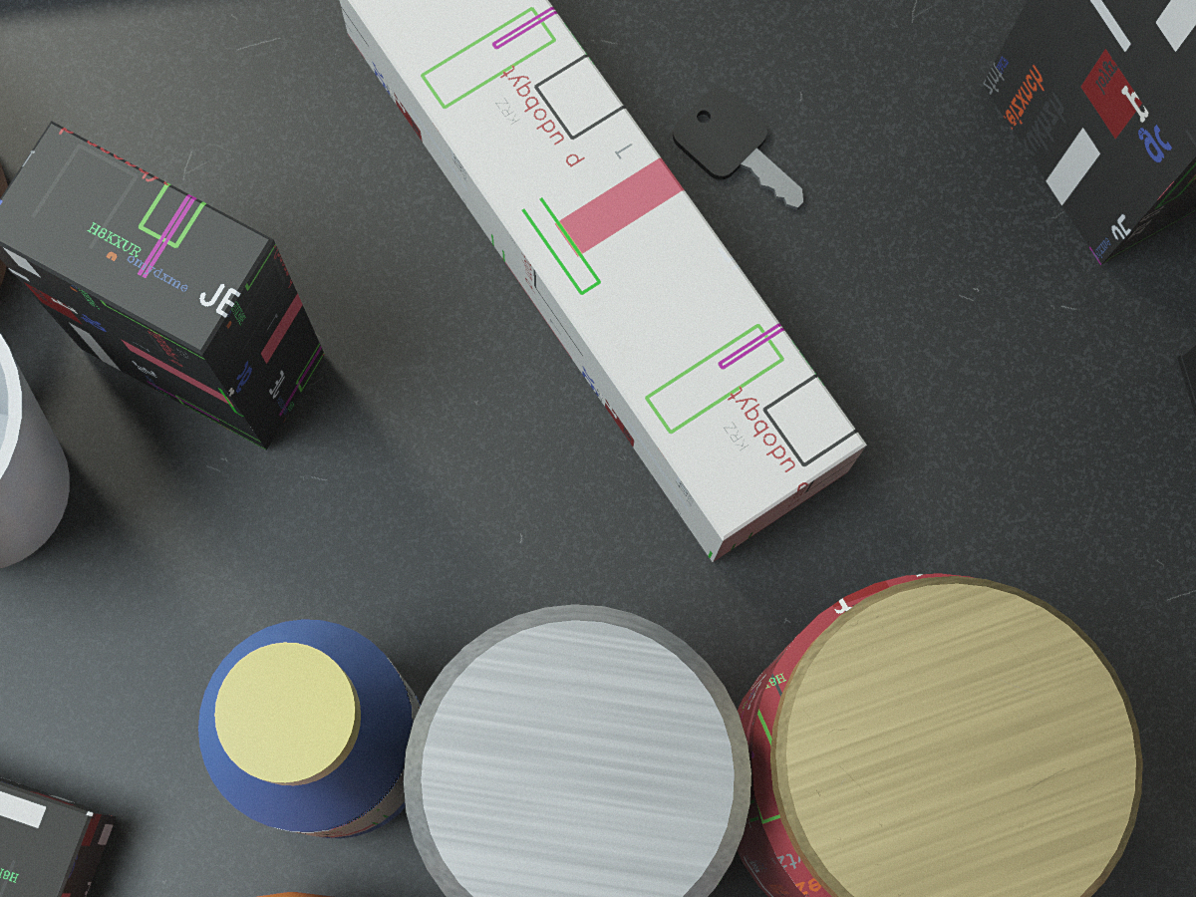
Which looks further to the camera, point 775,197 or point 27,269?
point 775,197

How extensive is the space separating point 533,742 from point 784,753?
0.053 m

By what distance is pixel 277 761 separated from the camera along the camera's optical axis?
409mm

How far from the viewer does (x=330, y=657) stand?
0.430 meters

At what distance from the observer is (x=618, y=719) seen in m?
0.406

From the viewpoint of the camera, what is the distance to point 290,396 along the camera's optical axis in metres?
0.524

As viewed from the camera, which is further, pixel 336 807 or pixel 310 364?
pixel 310 364

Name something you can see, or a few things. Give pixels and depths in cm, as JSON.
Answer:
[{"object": "key", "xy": [732, 144], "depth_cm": 54.9}, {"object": "box", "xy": [158, 284], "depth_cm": 43.7}]

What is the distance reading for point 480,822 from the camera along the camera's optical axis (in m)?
0.401

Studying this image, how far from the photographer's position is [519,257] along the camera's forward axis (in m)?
0.517

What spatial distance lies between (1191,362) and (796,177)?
0.122m

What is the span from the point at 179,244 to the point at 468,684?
12.3cm

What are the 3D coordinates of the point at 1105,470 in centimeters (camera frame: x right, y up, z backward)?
(14.1, -0.6, -53.3)

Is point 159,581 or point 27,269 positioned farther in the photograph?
point 159,581

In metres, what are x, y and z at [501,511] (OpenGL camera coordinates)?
(-0.026, -0.017, -0.528)

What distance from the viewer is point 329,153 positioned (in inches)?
21.64

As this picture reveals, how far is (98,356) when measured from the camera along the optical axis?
20.86 inches

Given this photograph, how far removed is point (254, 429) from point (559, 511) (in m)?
0.086
